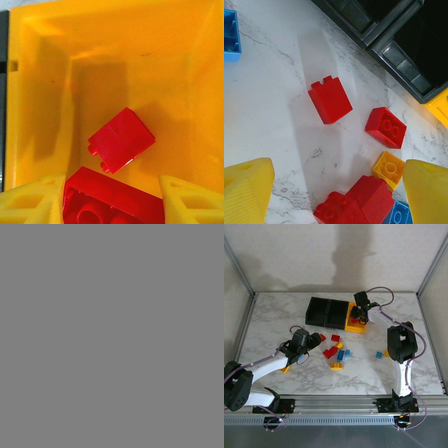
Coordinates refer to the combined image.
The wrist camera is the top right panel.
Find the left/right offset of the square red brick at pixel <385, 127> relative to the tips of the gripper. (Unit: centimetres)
right by 5.3cm
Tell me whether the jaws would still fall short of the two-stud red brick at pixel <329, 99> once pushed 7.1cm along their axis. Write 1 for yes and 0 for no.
1
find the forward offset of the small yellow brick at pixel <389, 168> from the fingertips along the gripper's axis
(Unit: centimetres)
8.7cm
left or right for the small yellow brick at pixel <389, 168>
right
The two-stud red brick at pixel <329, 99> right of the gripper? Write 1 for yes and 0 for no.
0
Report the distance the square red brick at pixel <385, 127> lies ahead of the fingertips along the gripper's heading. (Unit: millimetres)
108mm
